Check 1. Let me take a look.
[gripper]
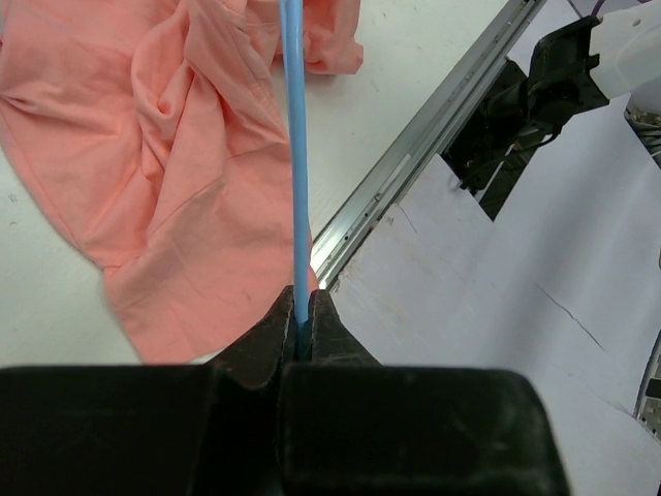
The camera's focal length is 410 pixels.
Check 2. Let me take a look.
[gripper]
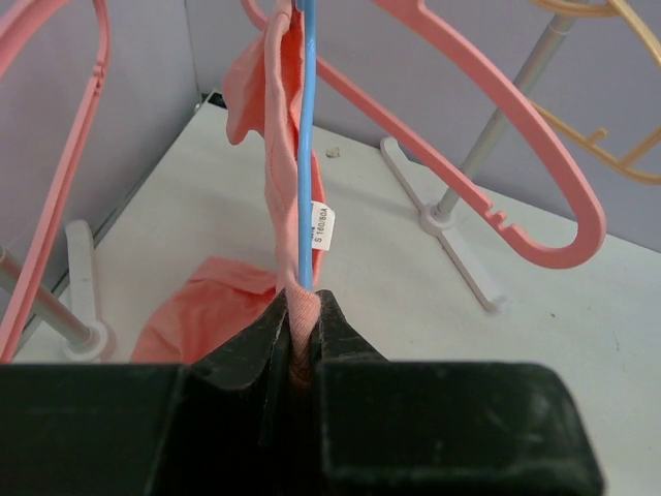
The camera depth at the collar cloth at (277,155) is fourteen centimetres.
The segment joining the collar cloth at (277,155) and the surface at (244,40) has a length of sixty-five centimetres.
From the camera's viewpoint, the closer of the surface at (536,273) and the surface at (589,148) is the surface at (589,148).
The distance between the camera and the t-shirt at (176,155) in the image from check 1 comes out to thirty-three centimetres.
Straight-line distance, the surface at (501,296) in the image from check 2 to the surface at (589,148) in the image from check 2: thirty-one centimetres.
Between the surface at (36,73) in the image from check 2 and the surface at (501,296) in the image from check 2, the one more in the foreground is the surface at (36,73) in the image from check 2.
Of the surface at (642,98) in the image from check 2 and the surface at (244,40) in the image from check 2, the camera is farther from the surface at (244,40) in the image from check 2.
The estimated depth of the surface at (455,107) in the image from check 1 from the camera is fifty-one centimetres.
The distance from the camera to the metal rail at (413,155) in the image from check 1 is forty-seven centimetres.
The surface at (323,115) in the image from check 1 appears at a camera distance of forty-three centimetres.
